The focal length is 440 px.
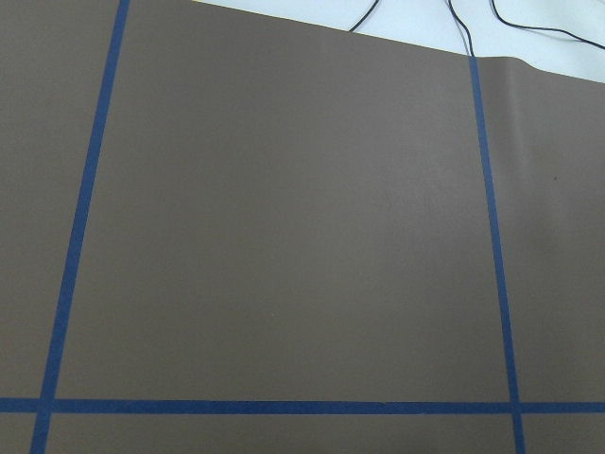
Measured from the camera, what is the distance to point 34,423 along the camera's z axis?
0.322 m

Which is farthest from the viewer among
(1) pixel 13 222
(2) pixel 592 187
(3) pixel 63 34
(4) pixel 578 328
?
(2) pixel 592 187

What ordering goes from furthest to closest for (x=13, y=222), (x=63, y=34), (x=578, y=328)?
1. (x=578, y=328)
2. (x=63, y=34)
3. (x=13, y=222)

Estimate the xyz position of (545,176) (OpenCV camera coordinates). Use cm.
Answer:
(28.0, -6.0, 50.4)

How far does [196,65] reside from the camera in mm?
442

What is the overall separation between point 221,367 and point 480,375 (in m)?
0.241

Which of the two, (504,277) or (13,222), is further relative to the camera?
(504,277)

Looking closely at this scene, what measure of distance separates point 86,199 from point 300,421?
26.2 centimetres

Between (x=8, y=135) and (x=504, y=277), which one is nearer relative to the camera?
(x=8, y=135)

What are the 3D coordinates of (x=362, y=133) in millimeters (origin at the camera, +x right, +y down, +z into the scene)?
(63, -100, 463)

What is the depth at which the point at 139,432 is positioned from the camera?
335mm

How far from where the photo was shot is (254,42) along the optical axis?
46.7 cm

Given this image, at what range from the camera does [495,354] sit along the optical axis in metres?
0.424

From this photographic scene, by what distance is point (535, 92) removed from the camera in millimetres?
540

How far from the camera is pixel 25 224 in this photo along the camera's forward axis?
360 millimetres

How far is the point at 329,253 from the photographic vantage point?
41.5cm

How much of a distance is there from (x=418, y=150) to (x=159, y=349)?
32.4 centimetres

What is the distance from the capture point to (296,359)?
0.379 m

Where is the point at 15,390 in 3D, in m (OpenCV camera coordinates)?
(-0.214, 0.120, 0.325)

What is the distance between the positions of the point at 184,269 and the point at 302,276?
0.345ft

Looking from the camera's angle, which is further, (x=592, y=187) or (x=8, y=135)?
(x=592, y=187)

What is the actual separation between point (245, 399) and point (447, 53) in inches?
17.59

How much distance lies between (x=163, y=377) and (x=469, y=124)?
16.25 inches
